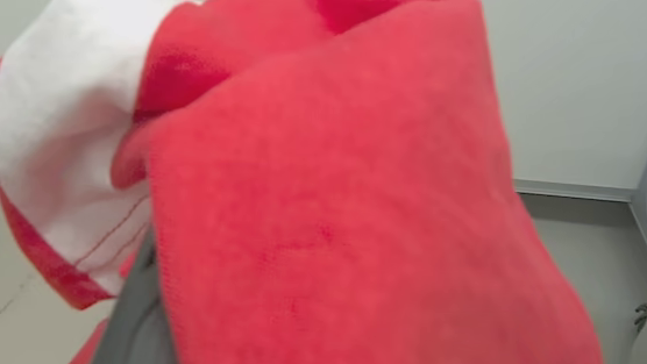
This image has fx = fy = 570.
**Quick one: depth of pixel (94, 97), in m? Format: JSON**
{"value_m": 0.087}

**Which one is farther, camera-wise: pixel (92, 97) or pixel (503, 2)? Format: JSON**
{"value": "pixel (503, 2)"}

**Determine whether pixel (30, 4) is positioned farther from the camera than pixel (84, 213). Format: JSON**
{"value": true}

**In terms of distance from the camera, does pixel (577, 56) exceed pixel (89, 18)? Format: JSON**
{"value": true}

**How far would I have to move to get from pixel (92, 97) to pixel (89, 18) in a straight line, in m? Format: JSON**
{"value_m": 0.013}

